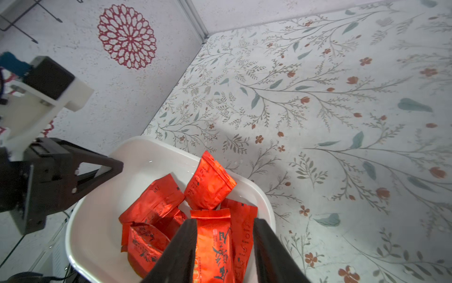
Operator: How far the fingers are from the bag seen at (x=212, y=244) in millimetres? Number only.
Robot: 111
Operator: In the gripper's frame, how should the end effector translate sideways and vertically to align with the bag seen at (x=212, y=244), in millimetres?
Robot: left 15 and down 97
